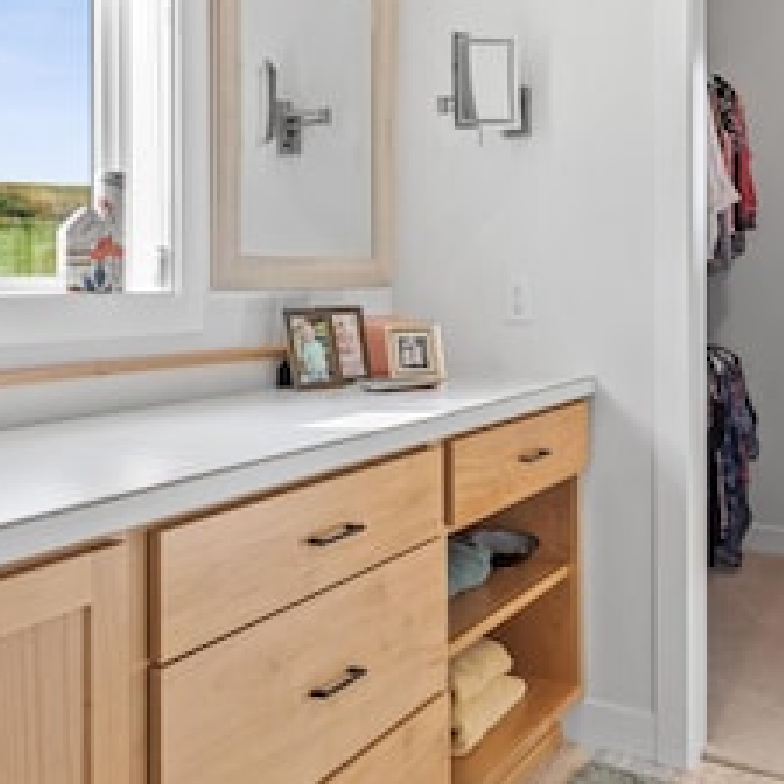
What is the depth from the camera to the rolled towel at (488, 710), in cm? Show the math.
Opposite edges: (523, 679), (452, 752)
Actual span parallel to the image plane: about 20.8 cm
Span in the image = sqrt((523 - 452)^2 + (752 - 679)^2) = 102 px
Focal length: about 1060 px
Distance = focal length * actual span / span in the image = 1060 * 20.8 / 102 = 216.2 cm
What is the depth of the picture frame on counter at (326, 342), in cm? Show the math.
Opposite edges: (285, 347), (368, 347)
Actual span parallel to the image plane: about 19.2 cm
Span in the image = 368 - 285 = 83 px
Distance = focal length * actual span / span in the image = 1060 * 19.2 / 83 = 245.2 cm
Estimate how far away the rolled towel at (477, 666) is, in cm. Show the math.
Opposite edges: (450, 691), (506, 647)
Actual span parallel to the image plane: about 15.1 cm
Span in the image = sqrt((506 - 450)^2 + (691 - 647)^2) = 71 px
Distance = focal length * actual span / span in the image = 1060 * 15.1 / 71 = 225.4 cm
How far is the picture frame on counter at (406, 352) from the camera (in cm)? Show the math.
Opposite edges: (368, 353), (445, 353)
Actual span parallel to the image plane: about 18.2 cm
Span in the image = 445 - 368 = 77 px
Distance = focal length * actual span / span in the image = 1060 * 18.2 / 77 = 250.5 cm
